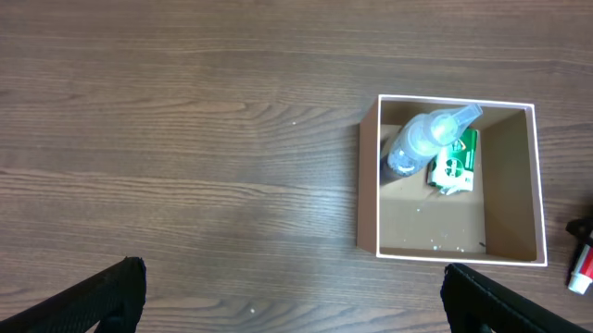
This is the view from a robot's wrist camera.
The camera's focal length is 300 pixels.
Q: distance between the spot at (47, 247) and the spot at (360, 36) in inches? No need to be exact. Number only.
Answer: 22
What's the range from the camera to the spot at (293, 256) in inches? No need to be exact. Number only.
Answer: 17
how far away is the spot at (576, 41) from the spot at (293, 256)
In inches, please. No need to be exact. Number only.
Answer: 22
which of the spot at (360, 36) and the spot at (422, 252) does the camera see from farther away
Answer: spot at (360, 36)
